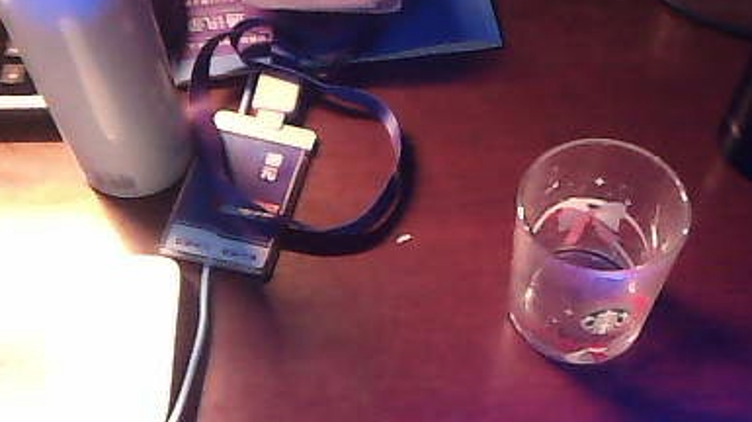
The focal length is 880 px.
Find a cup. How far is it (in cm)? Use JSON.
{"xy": [598, 253], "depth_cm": 45.9}
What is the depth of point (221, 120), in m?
0.526
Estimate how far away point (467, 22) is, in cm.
57.7
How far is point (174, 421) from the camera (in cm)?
43.6
